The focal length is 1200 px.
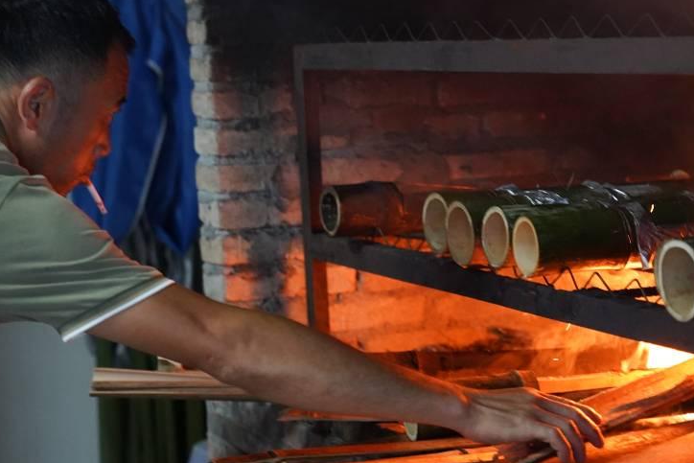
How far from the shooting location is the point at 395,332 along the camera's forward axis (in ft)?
11.1

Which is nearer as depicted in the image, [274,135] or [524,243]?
[524,243]

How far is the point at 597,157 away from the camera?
3413mm

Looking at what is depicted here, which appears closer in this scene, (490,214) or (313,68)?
(490,214)

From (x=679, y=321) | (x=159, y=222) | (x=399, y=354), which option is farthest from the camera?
(x=159, y=222)

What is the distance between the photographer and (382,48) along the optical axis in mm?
2643

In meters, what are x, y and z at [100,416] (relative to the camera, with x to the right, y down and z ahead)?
(-1.02, 0.76, 4.91)

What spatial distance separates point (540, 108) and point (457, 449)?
4.43 feet

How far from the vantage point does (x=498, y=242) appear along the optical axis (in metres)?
2.33

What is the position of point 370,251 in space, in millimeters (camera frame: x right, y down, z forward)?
(53, 46, 2726)

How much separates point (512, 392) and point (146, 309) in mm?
690

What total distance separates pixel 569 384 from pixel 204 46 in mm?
1425

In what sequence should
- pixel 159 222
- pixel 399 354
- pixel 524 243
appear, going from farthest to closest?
pixel 159 222 → pixel 399 354 → pixel 524 243

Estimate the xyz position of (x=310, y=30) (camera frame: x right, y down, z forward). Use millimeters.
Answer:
(-103, -561, 3354)

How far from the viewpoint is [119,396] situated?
2.46 meters

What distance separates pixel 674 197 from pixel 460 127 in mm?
1084

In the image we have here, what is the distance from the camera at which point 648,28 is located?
10.7 feet

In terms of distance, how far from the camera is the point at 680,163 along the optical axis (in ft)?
11.1

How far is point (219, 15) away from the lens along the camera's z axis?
11.0 feet

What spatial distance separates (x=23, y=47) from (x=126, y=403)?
9.90 feet

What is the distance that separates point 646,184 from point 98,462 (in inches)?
139

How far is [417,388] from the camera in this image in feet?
6.66
